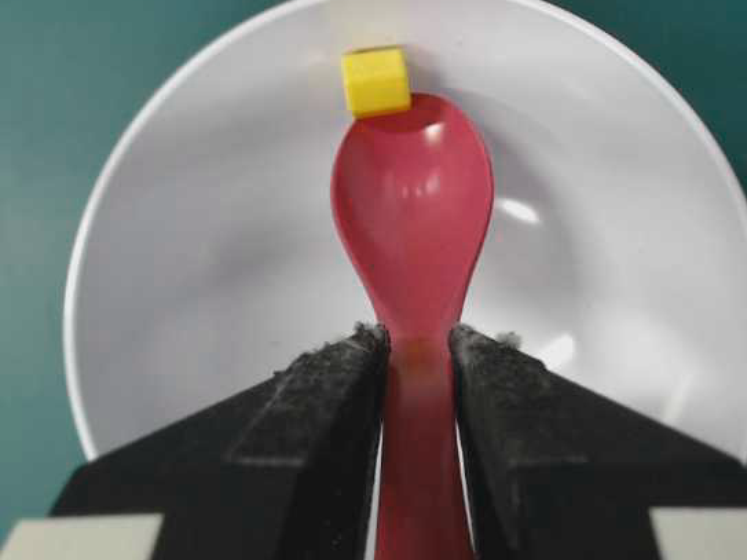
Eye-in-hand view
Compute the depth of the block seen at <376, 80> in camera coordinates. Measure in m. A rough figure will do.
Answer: It's about 0.21 m away.
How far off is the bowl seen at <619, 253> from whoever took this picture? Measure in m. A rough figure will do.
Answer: Roughly 0.23 m.
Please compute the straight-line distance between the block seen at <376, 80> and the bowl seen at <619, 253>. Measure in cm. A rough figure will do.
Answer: 8 cm or so.
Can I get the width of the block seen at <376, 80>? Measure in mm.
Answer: My estimate is 16 mm.
